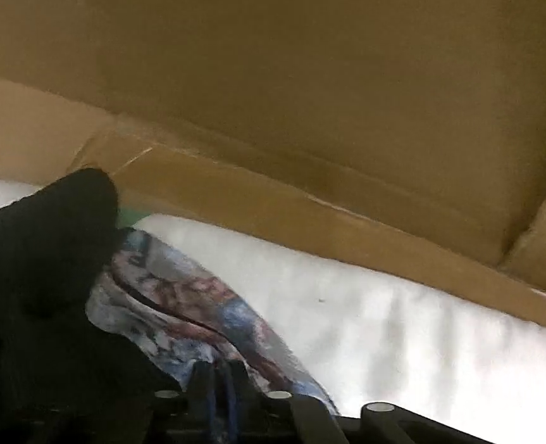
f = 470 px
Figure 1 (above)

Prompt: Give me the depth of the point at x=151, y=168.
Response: 24.1 centimeters

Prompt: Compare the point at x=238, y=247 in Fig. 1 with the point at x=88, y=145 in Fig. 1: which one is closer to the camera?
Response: the point at x=238, y=247 in Fig. 1

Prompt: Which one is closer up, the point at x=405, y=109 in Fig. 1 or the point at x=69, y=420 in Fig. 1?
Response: the point at x=69, y=420 in Fig. 1

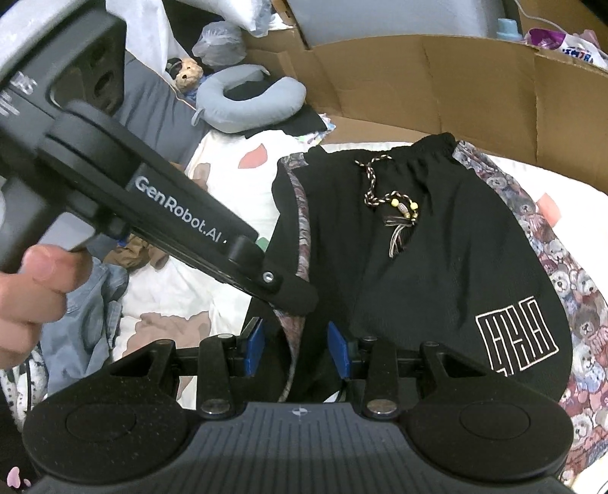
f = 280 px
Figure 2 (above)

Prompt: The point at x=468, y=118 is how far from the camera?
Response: 44.0 centimeters

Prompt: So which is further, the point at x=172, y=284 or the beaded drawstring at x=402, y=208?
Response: the point at x=172, y=284

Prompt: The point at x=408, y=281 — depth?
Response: 33.3 centimeters

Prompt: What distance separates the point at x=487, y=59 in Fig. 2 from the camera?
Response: 30.5 centimeters

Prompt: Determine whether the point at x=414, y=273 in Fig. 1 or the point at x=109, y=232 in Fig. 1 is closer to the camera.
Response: the point at x=109, y=232 in Fig. 1

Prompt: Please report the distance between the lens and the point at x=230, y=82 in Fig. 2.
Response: 70.6 centimeters

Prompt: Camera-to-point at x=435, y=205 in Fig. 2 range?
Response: 37.7 centimeters

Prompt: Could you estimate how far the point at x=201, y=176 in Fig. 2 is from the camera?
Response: 70.6 centimeters

